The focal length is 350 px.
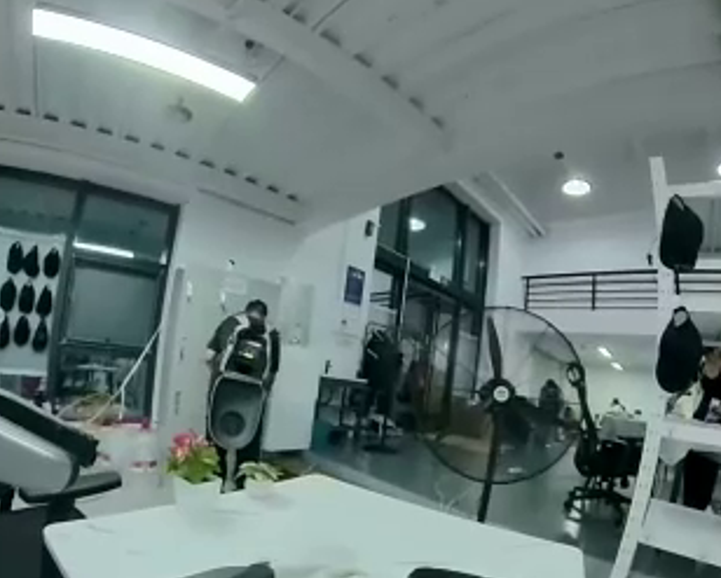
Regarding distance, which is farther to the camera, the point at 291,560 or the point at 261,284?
the point at 261,284

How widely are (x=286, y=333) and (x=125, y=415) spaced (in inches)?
67.78

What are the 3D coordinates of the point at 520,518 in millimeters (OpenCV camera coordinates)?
(1072, 1399, 1840)

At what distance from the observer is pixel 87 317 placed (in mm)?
2761

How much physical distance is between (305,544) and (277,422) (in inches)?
108.97

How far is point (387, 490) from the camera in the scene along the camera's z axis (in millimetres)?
2324

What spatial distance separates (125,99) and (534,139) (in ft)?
9.346

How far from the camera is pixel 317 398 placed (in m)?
3.373

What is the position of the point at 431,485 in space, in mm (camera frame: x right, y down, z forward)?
(580, 1487, 2419)

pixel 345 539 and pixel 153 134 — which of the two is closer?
pixel 345 539

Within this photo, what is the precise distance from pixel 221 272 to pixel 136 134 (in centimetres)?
145.8

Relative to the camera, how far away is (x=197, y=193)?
336.8 centimetres

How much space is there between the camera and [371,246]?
4.789 metres

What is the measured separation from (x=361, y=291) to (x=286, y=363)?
5.440 ft

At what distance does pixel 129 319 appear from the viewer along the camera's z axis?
3005 mm

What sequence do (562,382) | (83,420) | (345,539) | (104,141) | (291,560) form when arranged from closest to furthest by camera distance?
1. (291,560)
2. (345,539)
3. (562,382)
4. (83,420)
5. (104,141)

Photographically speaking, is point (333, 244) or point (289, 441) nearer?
point (289, 441)

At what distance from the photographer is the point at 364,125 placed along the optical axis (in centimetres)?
269.0

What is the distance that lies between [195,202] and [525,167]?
547.7 centimetres

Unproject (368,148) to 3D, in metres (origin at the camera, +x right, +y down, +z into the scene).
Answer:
(0.071, -1.147, 2.957)

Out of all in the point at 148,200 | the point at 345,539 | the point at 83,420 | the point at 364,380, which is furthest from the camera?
the point at 364,380

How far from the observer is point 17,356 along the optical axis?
7.445 ft

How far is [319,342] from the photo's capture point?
13.059 ft
